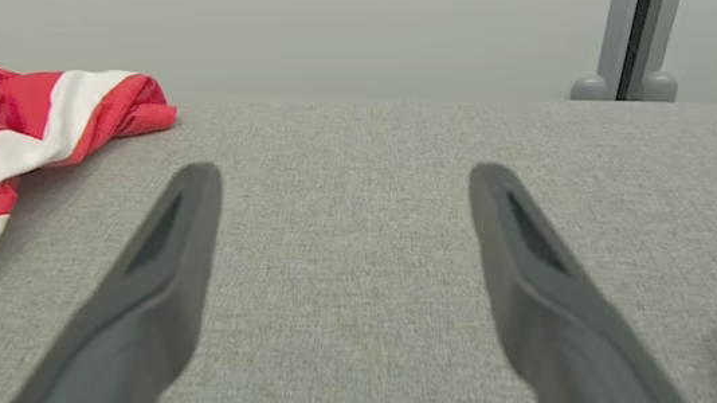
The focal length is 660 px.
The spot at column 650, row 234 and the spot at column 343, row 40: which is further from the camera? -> the spot at column 343, row 40
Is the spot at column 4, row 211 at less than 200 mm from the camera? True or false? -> false
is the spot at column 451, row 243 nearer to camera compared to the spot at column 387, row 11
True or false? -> true
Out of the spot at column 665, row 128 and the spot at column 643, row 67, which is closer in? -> the spot at column 665, row 128
